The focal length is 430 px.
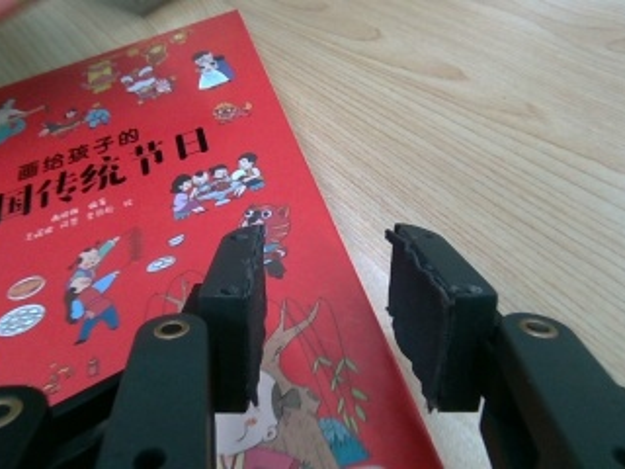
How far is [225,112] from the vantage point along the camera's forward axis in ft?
0.591

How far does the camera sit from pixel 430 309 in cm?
7.7

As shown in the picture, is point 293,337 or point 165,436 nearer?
point 165,436

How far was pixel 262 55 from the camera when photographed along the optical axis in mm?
218

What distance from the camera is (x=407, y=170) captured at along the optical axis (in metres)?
0.166

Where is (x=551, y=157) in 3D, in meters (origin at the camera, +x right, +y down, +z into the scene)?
(0.089, -0.029, 0.161)

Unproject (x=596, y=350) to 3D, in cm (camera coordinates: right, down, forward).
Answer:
(8.1, 3.3, 12.3)

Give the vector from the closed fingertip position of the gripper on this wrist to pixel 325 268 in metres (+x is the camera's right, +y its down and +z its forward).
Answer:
(0.000, 0.004, 0.022)

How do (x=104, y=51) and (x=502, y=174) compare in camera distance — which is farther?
(x=104, y=51)

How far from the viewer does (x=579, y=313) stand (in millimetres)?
130

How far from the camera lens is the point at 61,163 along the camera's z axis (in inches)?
6.91

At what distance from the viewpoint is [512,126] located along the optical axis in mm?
172

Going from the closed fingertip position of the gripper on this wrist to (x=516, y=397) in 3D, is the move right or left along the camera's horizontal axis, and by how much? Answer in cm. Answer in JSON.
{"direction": "right", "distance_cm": 2.5}

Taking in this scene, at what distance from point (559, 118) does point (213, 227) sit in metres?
0.141

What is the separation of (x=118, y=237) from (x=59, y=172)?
5.0 centimetres

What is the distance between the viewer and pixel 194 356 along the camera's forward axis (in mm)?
59

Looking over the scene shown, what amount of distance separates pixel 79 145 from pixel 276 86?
0.306 ft

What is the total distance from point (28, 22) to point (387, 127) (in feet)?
0.846

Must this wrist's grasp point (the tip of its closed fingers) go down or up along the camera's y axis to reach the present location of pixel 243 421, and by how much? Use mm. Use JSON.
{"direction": "down", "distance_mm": 43}

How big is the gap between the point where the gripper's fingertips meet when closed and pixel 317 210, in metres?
0.038

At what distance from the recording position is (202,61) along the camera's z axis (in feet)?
0.663

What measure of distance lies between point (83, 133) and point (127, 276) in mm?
83

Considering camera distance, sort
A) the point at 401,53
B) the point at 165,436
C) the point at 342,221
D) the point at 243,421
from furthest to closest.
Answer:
1. the point at 401,53
2. the point at 342,221
3. the point at 243,421
4. the point at 165,436

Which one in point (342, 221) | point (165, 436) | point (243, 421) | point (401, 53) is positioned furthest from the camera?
point (401, 53)

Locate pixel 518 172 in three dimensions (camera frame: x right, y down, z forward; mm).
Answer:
(76, -23, 160)

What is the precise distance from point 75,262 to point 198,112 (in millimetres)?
80
